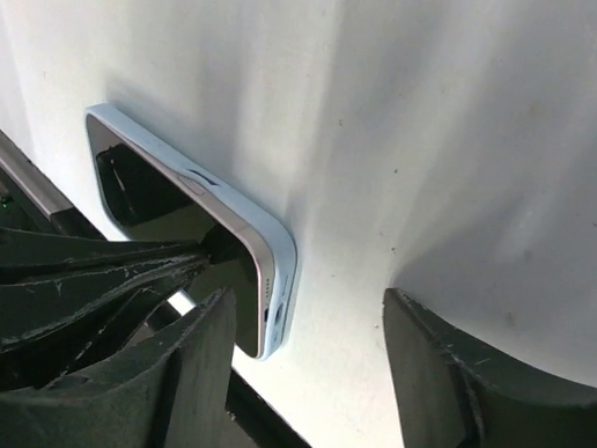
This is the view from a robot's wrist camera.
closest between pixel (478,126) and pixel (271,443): Pixel (478,126)
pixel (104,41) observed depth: 23.0 cm
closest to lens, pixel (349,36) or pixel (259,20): Pixel (349,36)
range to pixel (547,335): 11.6 cm
